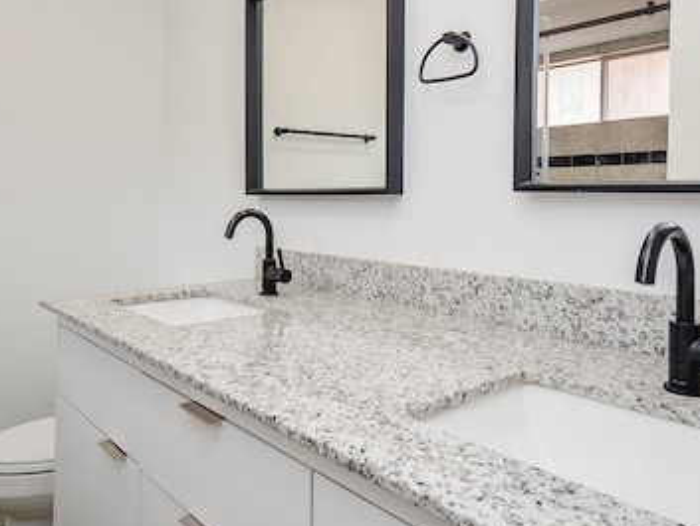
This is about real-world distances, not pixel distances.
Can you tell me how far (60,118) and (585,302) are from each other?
2.04 metres

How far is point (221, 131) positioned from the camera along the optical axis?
212cm

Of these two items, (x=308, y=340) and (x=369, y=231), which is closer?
(x=308, y=340)

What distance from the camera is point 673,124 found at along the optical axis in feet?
3.08

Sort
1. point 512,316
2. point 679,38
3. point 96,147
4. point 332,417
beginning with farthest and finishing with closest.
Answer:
point 96,147 > point 512,316 > point 679,38 > point 332,417

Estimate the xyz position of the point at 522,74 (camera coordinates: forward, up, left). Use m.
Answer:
(1.10, 0.37, -0.34)

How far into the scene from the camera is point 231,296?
1.62 meters

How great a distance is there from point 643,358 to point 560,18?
2.09 feet

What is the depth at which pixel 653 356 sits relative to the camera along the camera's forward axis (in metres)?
0.97

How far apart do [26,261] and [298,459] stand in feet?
6.09

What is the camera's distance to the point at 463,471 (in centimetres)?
58

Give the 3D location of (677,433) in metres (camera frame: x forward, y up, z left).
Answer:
(0.75, -0.21, -0.42)

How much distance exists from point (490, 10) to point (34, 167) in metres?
1.79

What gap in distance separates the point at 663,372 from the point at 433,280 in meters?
0.54

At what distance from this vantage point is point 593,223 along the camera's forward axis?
1.06 metres

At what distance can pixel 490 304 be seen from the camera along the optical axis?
1.22 m

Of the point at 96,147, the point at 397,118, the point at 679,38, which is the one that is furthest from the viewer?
the point at 96,147

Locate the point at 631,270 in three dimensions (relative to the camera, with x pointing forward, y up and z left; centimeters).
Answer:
(101, -1, -49)

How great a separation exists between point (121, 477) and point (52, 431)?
88cm

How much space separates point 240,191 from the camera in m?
2.01

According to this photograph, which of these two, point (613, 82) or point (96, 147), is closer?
point (613, 82)

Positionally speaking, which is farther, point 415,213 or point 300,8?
point 300,8

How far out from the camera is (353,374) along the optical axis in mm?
878
